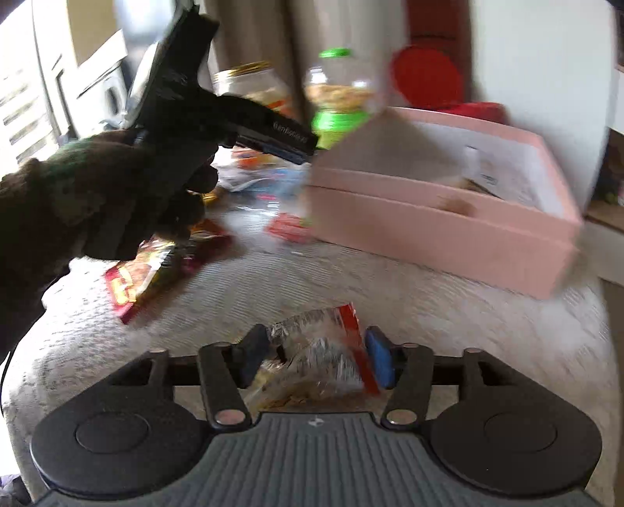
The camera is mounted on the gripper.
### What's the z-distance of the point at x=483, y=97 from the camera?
25.0 in

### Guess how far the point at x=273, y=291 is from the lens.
8.1 in

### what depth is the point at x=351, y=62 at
10.9 in

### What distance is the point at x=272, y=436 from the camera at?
2.0 in

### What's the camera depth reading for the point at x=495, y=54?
20.6 in

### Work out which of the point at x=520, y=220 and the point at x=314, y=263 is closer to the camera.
the point at x=520, y=220

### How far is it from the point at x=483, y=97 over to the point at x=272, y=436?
36.2 in

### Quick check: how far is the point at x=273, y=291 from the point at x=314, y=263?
1.5 in

